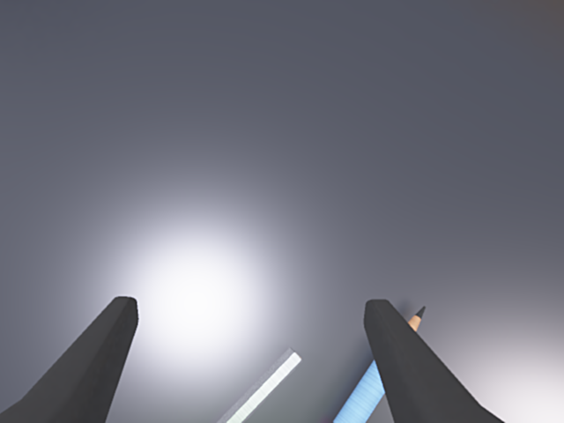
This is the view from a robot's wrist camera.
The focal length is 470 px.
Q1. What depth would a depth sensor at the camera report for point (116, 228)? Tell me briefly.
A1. 23.8 cm, roughly.

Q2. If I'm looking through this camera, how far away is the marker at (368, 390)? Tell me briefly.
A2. Looks like 24.2 cm.

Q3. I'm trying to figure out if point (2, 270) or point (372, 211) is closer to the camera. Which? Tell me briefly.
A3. Point (2, 270), it seems.

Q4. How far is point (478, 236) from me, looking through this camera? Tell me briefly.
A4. 28.0 cm, roughly.

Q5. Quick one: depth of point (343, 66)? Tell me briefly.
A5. Approximately 27.7 cm.

